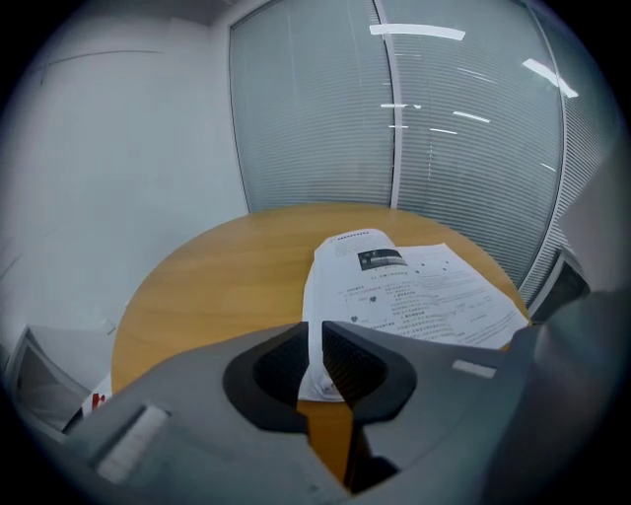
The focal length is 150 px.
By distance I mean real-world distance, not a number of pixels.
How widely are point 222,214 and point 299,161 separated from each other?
2.357 feet

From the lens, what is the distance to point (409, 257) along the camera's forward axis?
276mm

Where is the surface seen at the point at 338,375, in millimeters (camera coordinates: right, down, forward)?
(15, 85, 82)

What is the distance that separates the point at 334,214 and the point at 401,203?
41.6 centimetres

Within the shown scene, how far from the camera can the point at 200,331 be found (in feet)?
0.561

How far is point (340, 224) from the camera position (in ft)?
1.580

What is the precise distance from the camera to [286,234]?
45.6 centimetres

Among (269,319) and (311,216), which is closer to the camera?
(269,319)

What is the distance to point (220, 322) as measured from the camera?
0.618 ft

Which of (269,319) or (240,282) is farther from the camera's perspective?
(240,282)

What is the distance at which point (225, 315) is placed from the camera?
7.87 inches

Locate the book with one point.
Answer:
(413, 287)

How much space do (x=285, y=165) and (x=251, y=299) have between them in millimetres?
900

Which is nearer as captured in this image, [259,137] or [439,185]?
[439,185]

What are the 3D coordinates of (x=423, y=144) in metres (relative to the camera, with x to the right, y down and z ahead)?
(0.513, -0.505, 0.526)

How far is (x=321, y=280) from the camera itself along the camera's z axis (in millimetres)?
244

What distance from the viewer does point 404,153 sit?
0.587m

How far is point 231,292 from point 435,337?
1.038 ft
